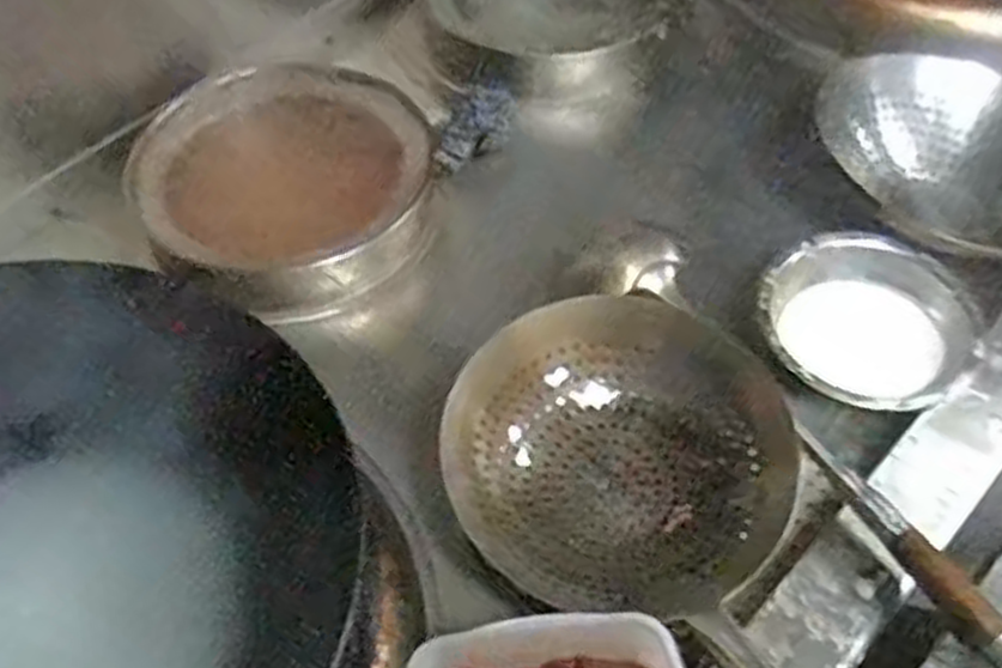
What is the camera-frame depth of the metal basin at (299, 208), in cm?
96.7
